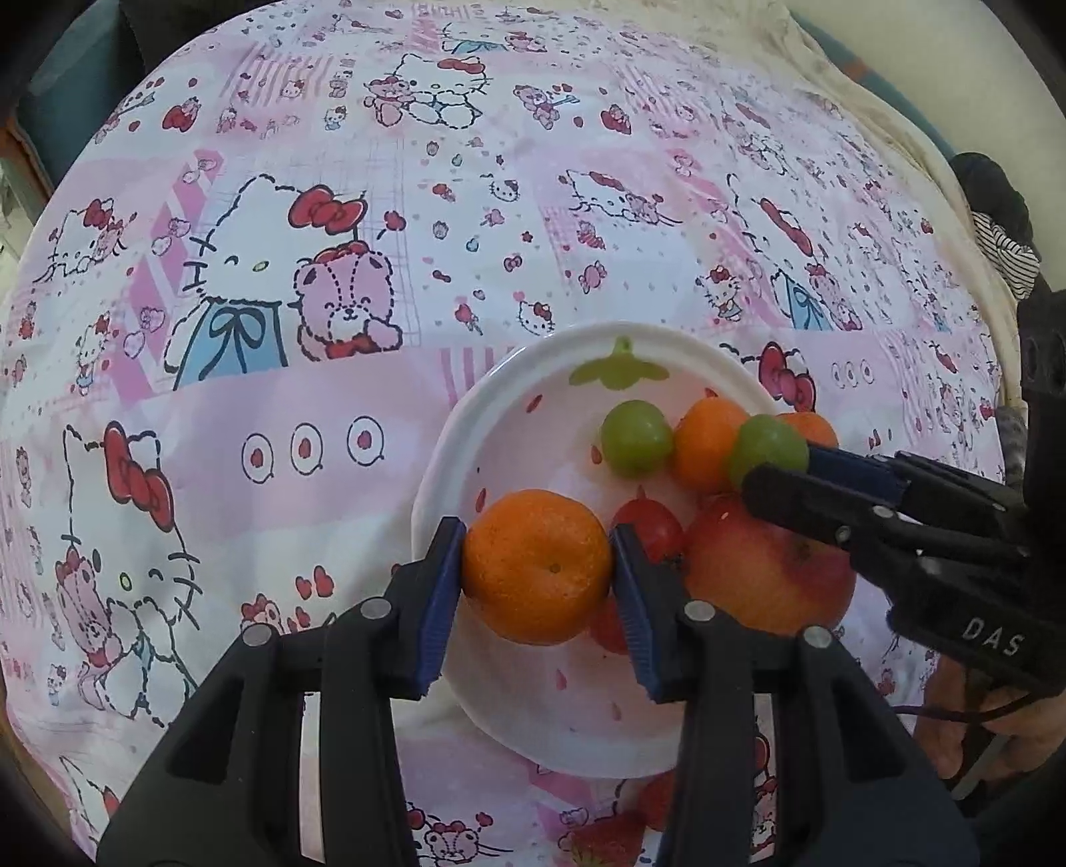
Grasp planning: width of the mandarin at (537, 565)?
3.9 cm
Let me know the depth of the plate at (467, 427).
14.6 cm
How far off is the mandarin at (537, 565) from the plate at (467, 427)?
6.5 cm
Compute the depth of the mandarin at (537, 565) in camera coordinates.
9.6 cm
